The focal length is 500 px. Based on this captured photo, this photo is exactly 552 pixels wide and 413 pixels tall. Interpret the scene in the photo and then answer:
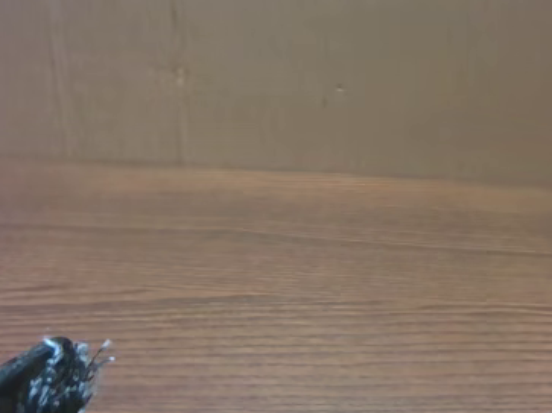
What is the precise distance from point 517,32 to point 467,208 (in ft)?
0.704

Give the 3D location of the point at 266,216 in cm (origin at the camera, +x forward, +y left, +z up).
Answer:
(53.5, 0.8, -1.0)

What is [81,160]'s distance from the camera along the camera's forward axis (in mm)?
665

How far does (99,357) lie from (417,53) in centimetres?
45.1

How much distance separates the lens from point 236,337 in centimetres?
37.2

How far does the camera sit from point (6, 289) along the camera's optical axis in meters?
0.426

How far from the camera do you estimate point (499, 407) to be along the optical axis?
0.309 m

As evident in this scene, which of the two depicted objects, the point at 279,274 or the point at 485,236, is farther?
the point at 485,236

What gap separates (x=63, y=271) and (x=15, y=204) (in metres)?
0.154

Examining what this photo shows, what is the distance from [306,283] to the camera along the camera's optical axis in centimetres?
43.0

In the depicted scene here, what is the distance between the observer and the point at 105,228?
512 millimetres

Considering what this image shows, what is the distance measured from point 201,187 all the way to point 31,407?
0.520 meters

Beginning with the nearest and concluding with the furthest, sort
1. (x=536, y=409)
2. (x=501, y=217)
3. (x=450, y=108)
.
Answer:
1. (x=536, y=409)
2. (x=501, y=217)
3. (x=450, y=108)

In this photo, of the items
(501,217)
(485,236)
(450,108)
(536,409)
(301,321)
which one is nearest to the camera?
(536,409)

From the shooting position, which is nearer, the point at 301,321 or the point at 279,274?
the point at 301,321

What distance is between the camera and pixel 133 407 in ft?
1.051

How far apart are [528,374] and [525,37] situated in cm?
39.4

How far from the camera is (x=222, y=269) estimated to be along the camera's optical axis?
0.449 metres

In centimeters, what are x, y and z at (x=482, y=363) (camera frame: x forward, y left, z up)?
(34.3, -14.9, -11.3)

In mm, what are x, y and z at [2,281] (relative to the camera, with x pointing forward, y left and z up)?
(437, 222, -61)

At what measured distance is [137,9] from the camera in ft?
1.884

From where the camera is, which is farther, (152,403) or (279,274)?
(279,274)

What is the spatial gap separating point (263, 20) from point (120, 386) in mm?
410
